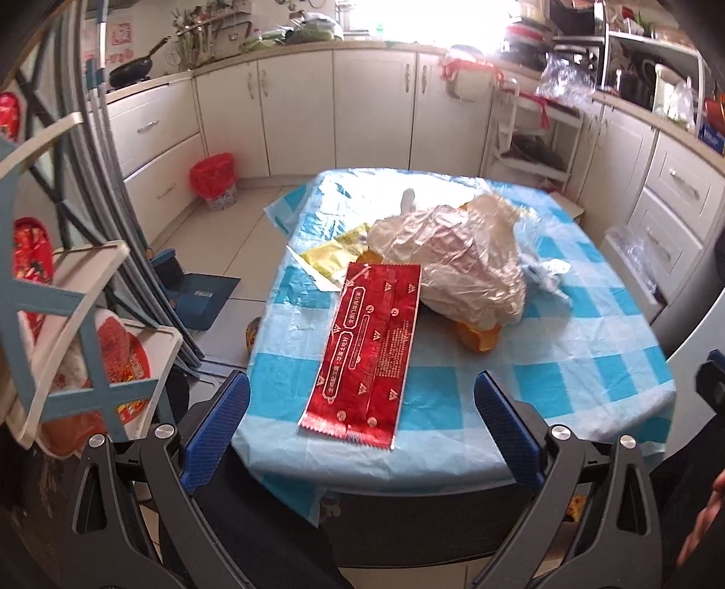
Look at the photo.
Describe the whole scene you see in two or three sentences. A table with a blue and white checked cover stands in a kitchen, holding a long red packet, a crumpled pale plastic bag and a yellow wrapper. White cabinets and cluttered counters surround it, with a bright window at the back. Two gripper jaws with blue pads reach in from the bottom of the view.
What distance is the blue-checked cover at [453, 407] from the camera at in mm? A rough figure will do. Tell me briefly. Roughly 192 mm from the viewpoint.
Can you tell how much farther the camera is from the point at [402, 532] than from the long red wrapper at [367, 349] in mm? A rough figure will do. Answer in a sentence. Depth difference is 191 mm.
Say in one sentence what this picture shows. The picture shows a kitchen with a checked-cloth table holding a red packet and a crumpled plastic bag, seen from behind a pair of grippers.
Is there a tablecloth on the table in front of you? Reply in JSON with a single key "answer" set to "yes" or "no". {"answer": "yes"}
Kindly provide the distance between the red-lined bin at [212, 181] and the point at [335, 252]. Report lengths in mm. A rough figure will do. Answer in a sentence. It's about 1186 mm.
